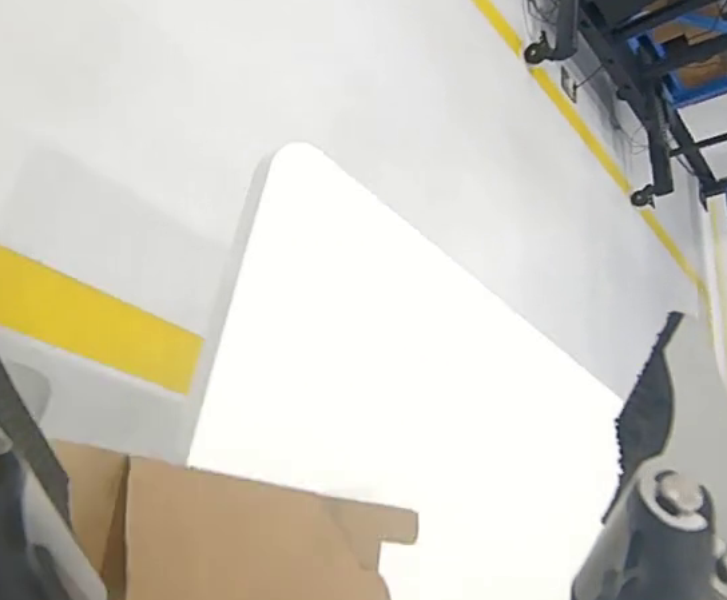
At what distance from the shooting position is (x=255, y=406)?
0.311 m

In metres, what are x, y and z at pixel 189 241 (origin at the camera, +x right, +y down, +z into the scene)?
(-0.287, -0.096, 1.042)

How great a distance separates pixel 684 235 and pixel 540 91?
1.618 m

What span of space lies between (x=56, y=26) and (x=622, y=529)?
3.508 feet

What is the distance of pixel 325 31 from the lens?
142.1 centimetres

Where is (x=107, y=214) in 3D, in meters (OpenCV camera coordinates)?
(-0.382, -0.127, 0.936)

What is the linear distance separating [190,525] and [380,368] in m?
0.154

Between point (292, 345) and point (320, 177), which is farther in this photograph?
point (320, 177)

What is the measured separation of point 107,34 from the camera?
991mm

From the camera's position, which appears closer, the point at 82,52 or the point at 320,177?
the point at 320,177

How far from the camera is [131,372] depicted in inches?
36.13

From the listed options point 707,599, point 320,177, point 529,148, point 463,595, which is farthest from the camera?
point 529,148

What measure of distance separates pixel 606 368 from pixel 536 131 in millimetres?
871

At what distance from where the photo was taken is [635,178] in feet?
9.687

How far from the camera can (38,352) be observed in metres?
0.822

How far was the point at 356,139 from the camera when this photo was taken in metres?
1.434

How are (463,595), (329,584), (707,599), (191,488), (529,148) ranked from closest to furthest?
(707,599) → (191,488) → (329,584) → (463,595) → (529,148)

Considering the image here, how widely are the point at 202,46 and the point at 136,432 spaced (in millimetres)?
690

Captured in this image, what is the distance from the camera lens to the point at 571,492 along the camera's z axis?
0.568m

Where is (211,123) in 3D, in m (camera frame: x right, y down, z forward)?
(-0.270, -0.313, 1.123)

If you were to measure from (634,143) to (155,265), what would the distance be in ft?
8.870

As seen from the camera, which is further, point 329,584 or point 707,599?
point 329,584

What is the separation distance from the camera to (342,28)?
57.83 inches
